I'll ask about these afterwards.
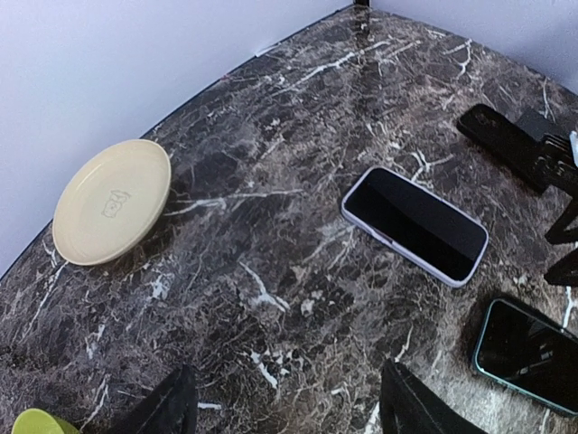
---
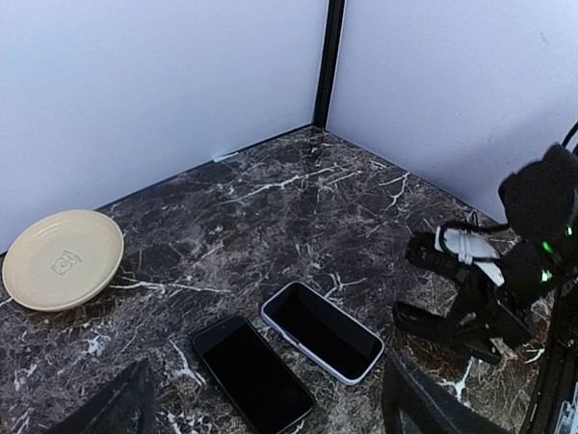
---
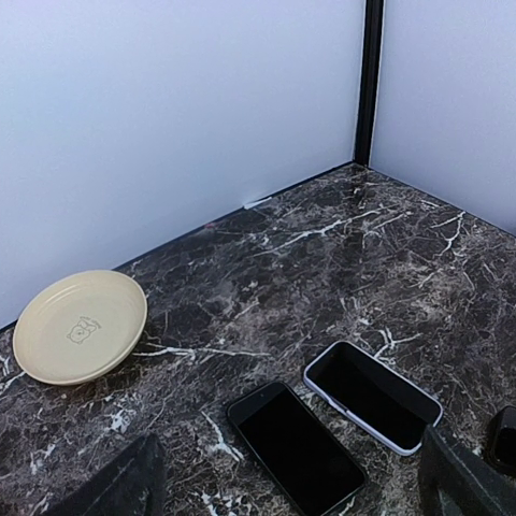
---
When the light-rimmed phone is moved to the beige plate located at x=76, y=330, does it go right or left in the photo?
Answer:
left
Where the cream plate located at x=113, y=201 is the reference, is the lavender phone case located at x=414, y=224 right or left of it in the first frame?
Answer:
right
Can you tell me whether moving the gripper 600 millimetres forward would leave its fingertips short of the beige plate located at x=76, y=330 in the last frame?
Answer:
nope
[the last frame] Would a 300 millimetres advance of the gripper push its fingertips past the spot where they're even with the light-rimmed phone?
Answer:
yep
